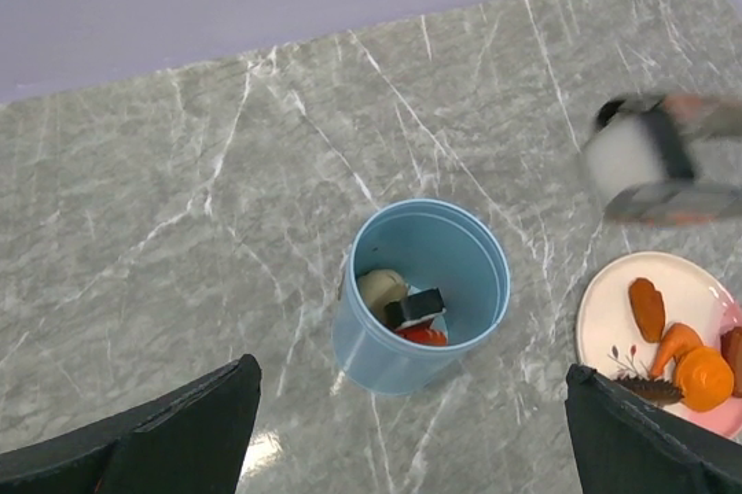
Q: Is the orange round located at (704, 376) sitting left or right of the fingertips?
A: Right.
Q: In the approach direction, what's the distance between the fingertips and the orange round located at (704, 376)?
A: 0.197 meters.
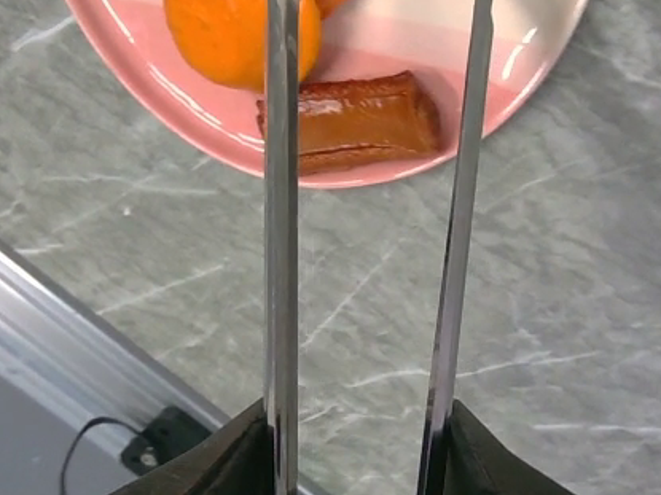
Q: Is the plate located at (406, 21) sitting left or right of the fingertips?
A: Right.
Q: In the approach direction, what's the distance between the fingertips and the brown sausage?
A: 0.136 meters.
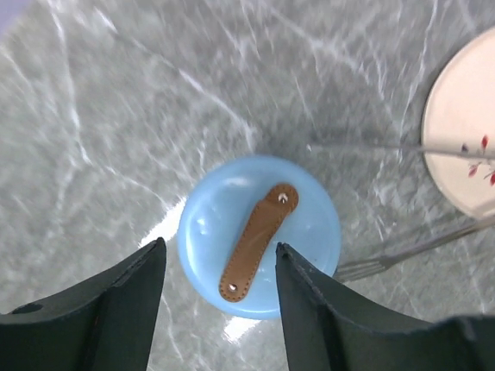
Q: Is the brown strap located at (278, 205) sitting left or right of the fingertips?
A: Right.
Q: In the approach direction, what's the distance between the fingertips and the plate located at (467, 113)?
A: 0.217 meters.
